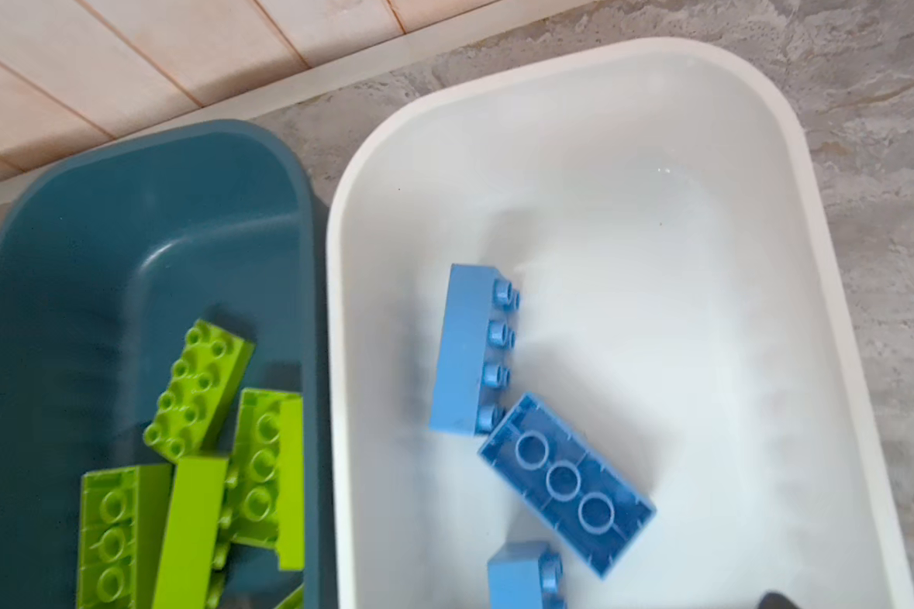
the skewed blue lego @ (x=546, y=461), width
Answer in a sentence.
The skewed blue lego @ (x=546, y=461) is roughly 0.032 m across.
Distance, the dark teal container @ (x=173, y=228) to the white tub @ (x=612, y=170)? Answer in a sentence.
The straight-line distance between the dark teal container @ (x=173, y=228) and the white tub @ (x=612, y=170) is 0.231 m.
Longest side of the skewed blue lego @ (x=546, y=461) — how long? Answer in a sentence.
The longest visible dimension of the skewed blue lego @ (x=546, y=461) is 0.063 m.
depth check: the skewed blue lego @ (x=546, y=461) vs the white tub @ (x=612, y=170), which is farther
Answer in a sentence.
Checking the skewed blue lego @ (x=546, y=461) against the white tub @ (x=612, y=170), the farther from the camera turns out to be the white tub.
